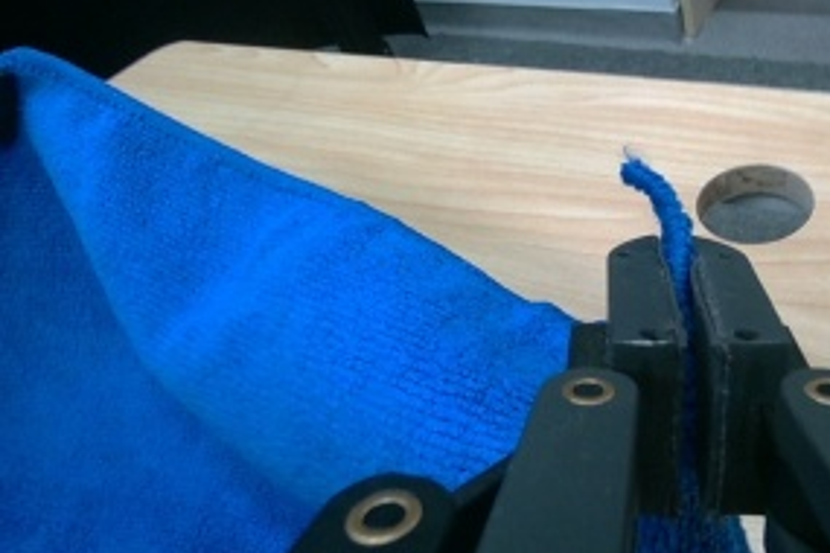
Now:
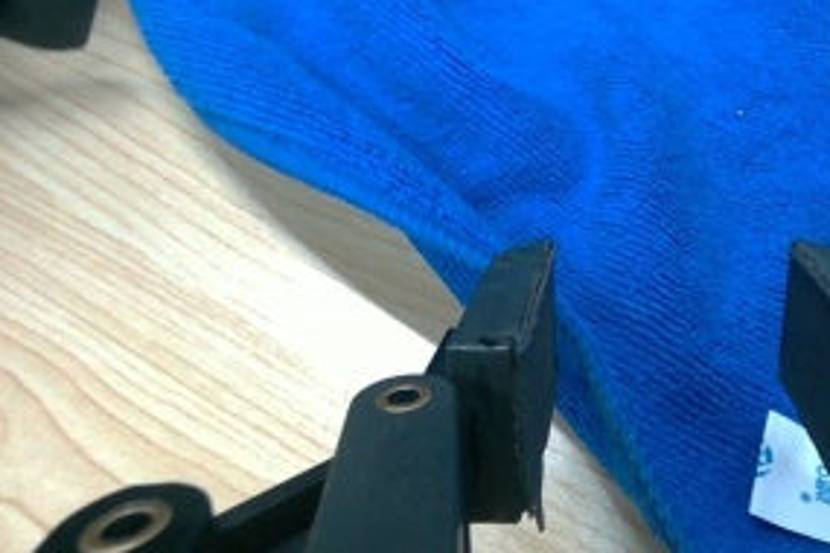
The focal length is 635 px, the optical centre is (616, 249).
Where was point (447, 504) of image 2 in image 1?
on the gripper
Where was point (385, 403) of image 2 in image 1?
on the gripper
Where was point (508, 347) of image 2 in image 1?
on the gripper
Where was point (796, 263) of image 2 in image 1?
on the gripper
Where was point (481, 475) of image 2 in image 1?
on the gripper
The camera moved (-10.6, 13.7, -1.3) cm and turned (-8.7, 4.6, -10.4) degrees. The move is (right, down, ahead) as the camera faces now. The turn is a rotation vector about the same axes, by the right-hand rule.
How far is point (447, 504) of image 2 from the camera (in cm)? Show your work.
Match in image 1: it moves with the camera, so can't triangulate
Depth by eye ≈ 5.3 cm
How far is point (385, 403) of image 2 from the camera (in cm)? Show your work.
Match in image 1: it moves with the camera, so can't triangulate
Depth by eye ≈ 6.6 cm
